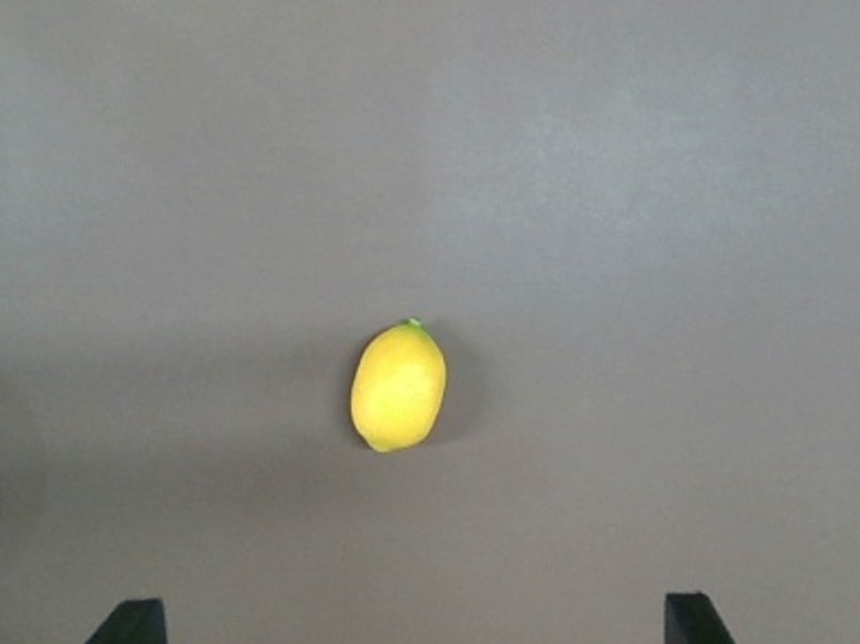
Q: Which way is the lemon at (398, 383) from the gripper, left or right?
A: left
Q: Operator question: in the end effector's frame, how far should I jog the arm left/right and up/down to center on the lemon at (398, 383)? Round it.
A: 4 centimetres to the left, 4 centimetres down
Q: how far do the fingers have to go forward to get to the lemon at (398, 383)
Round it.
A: 39 centimetres
